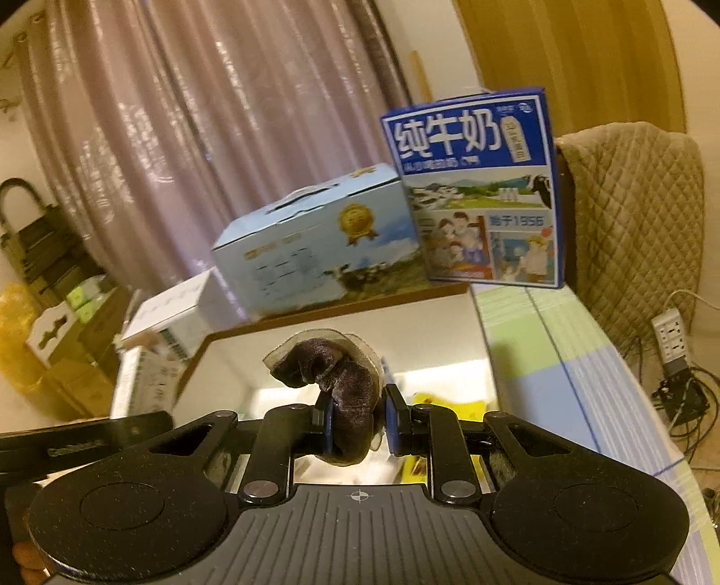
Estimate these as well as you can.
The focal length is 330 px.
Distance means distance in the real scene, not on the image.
The spot at pixel <335, 368> and the spot at pixel <132, 115> sit about 1.60 meters from each other.
From where the picture was taken, the spot at pixel <76, 391> is about 0.93 meters away.
The camera's distance to the spot at pixel <132, 115> comes out to 1.03 meters.
From the viewpoint of this photo, the spot at pixel <502, 292> is 0.47 meters away.
The actual distance between the spot at pixel <367, 184> and the spot at pixel <76, 391> is close to 1.31 meters.
A straight line from the spot at pixel <377, 177> to the spot at pixel <502, 292> would be 0.25 meters long.
The spot at pixel <377, 177> appears at a camera distance of 0.43 meters.
